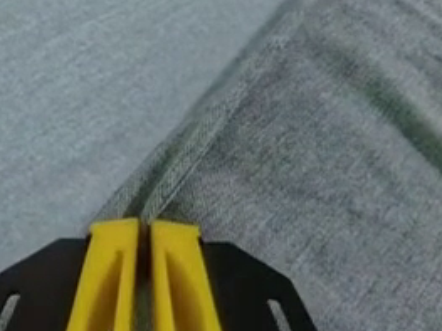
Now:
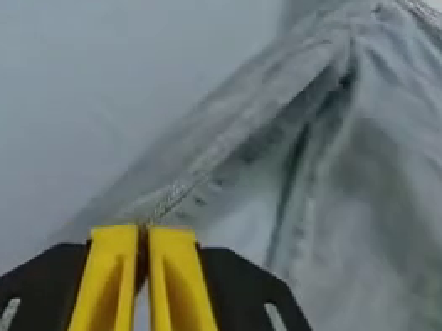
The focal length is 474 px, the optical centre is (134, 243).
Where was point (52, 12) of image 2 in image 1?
out of view
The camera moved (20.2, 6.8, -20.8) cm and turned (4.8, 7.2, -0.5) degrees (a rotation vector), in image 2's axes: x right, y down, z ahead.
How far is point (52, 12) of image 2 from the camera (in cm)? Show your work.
In image 1: out of view, so can't triangulate
Estimated depth ≈ 53.4 cm
